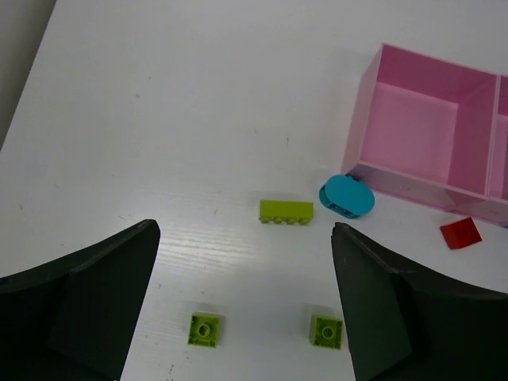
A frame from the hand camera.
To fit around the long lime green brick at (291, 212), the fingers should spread 1 inch.
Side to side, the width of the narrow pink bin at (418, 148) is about 6 inches.
